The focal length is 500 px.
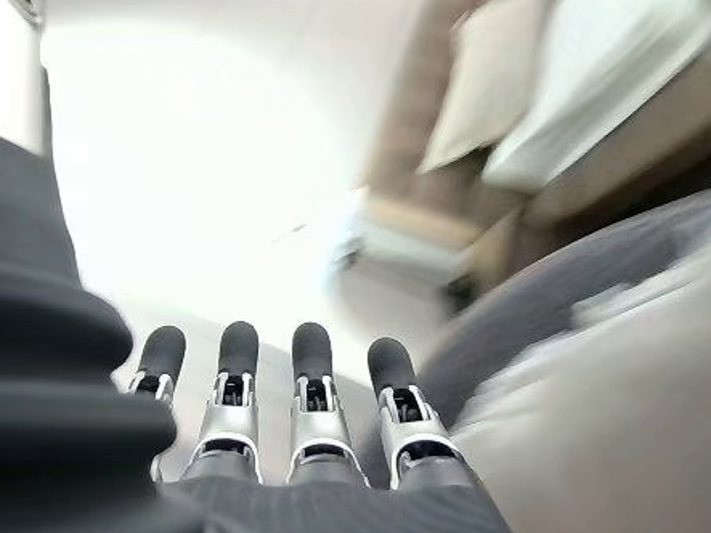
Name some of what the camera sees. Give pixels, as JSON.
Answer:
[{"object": "cushion", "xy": [679, 476]}]

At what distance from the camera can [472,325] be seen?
1.608 ft

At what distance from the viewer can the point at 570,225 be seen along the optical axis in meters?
1.692

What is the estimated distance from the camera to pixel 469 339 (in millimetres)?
487

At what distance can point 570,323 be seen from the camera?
0.415 meters

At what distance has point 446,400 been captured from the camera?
490 millimetres

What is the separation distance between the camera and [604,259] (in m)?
0.402
